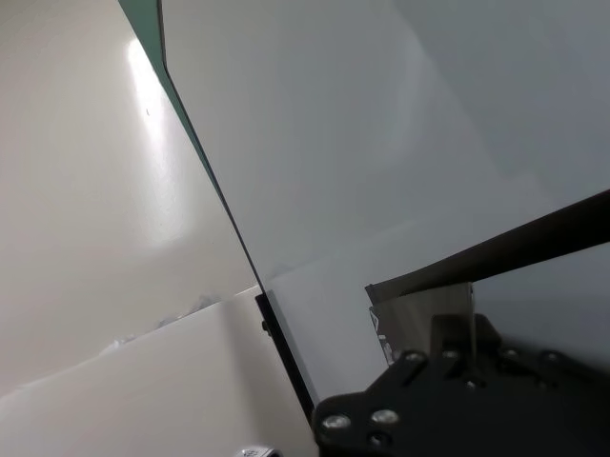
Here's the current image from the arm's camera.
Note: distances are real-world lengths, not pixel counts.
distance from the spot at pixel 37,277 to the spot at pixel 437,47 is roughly 1159 mm
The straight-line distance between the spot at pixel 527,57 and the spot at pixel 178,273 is 1108 mm.
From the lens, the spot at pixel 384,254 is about 371 mm away.
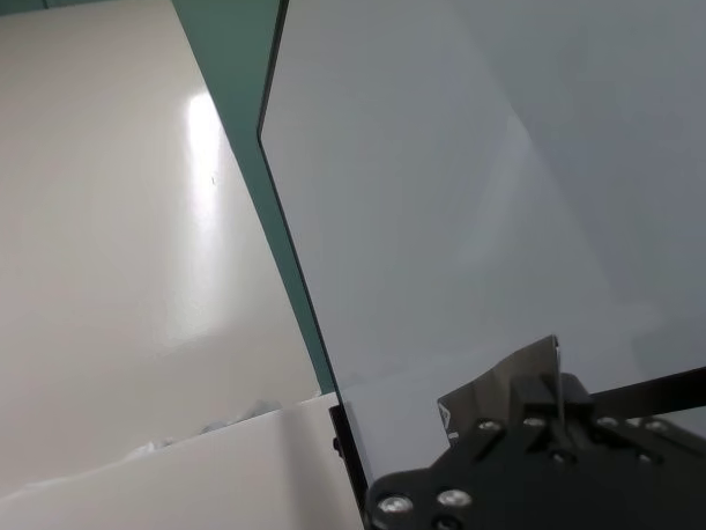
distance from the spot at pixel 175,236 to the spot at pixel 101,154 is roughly 245 mm
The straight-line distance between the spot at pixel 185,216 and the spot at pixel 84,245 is 193 mm.
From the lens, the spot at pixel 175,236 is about 1379 mm away.
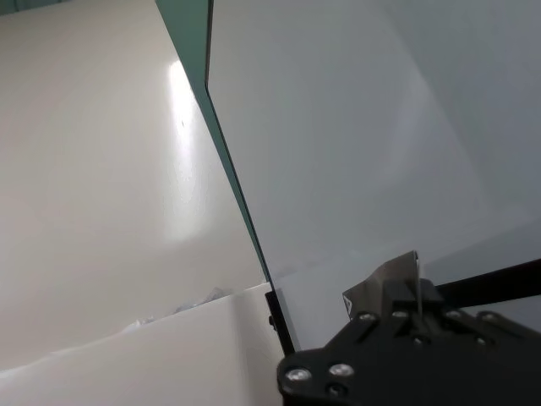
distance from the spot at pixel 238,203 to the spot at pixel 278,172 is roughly 716 mm
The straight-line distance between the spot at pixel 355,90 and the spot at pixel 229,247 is 933 mm.
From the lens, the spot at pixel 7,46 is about 1479 mm away.
